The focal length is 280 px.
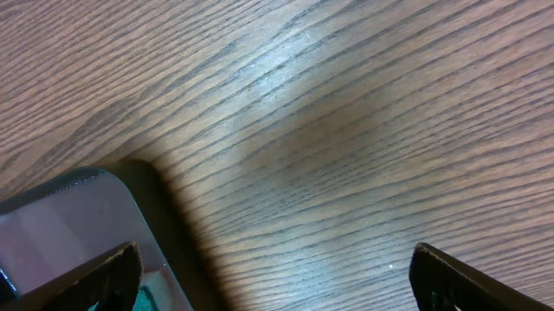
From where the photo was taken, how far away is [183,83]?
0.18 meters

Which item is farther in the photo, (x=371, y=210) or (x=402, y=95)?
(x=371, y=210)

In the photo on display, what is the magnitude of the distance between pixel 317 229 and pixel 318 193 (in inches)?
1.10

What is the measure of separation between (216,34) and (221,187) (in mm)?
102

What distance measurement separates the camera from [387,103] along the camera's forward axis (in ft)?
0.57

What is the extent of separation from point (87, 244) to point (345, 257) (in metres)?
0.20

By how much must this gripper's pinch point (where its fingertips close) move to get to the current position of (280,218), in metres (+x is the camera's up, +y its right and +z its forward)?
(-0.012, 0.004, 0.107)

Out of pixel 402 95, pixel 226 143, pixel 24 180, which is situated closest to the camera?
pixel 402 95

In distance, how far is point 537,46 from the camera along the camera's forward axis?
158mm

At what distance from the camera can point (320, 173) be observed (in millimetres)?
190

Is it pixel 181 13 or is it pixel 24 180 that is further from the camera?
pixel 24 180

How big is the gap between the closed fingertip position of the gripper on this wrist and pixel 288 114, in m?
0.11

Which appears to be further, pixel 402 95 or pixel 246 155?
pixel 246 155

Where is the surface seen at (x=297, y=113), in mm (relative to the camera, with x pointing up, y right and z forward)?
(26, 15, 182)

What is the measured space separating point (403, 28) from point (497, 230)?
0.15 meters

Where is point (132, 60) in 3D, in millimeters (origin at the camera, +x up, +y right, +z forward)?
(62, -94, 185)

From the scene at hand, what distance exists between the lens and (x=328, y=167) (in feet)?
0.62

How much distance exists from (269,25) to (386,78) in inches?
3.08

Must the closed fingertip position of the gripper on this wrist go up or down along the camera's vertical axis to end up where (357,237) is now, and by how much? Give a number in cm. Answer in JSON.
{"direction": "down", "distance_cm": 2.4}

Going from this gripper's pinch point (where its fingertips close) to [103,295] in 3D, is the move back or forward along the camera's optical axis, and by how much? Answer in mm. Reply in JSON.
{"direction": "back", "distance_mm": 18}

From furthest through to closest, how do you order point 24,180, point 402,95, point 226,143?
point 24,180 > point 226,143 > point 402,95

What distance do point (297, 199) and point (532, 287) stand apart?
175 millimetres

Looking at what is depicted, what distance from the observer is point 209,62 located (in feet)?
0.59

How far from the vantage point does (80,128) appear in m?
0.20

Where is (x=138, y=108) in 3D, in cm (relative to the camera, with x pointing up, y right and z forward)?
(3.2, -9.3, 19.3)

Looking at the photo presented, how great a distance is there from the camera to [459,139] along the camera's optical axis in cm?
17.5

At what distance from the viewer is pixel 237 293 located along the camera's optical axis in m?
0.22
